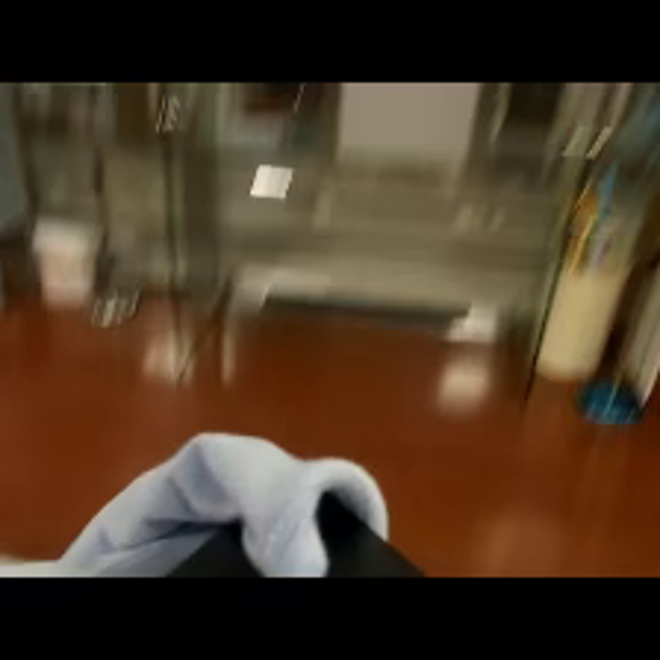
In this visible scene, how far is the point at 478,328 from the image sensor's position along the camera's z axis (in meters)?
1.365
